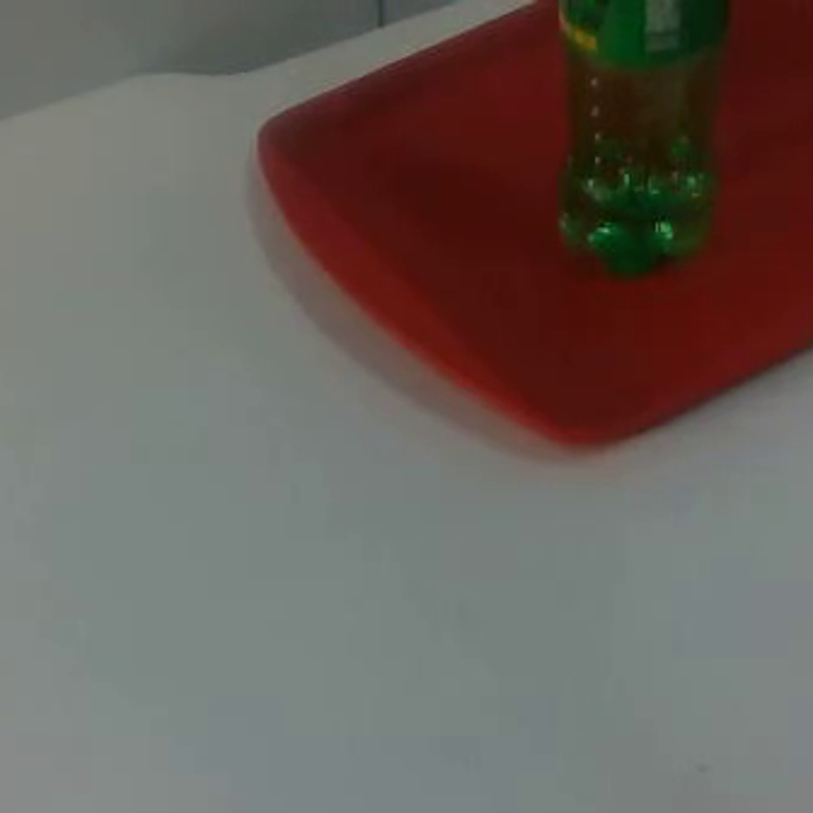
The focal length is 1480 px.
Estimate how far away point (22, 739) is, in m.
0.493
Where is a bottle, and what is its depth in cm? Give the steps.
Pixel: (644, 59)
Edge pixels: (569, 137), (712, 137)
Apparent size = 712 - 569 = 143 px
Physical size ≈ 5.4 cm
Depth = focal length × physical size / apparent size = 1480 × 5.4 / 143 = 55.9 cm
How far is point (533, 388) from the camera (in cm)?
55.4
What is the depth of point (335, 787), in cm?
46.7
